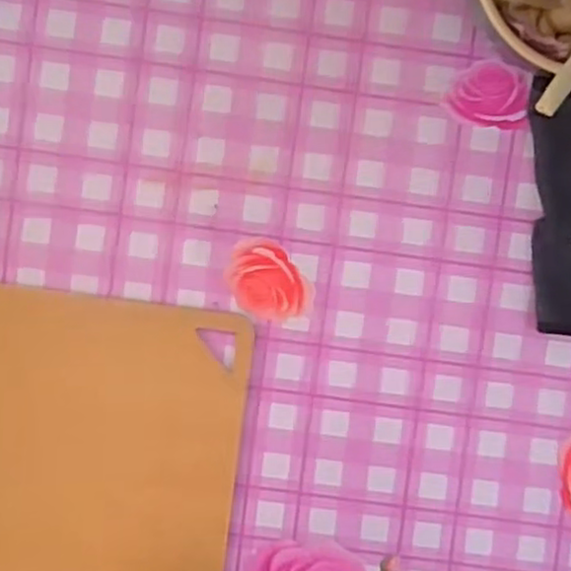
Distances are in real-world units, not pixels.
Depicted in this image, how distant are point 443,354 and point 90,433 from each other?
27.5 cm

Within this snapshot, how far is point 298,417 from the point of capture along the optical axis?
1.758 feet

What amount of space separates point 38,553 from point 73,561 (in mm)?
27

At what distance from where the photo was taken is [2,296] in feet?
1.686

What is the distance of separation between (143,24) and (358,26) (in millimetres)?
159

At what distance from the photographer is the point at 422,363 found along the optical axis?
0.538 m

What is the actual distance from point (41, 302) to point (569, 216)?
0.398 m

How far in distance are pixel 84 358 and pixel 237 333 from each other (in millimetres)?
117

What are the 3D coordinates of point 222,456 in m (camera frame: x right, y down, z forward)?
(-0.048, 0.128, 0.531)

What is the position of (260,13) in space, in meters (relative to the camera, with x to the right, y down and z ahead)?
(-0.019, -0.201, 0.511)

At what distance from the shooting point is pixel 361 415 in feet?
1.765

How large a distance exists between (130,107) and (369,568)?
39.4 centimetres

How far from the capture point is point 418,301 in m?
0.532

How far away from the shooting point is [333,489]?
540mm

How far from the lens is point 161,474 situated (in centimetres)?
53.2

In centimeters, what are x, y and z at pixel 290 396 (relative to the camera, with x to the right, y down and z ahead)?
(0.3, 8.4, 53.4)

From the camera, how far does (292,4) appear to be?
1.678ft

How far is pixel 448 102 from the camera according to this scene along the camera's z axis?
0.522 metres
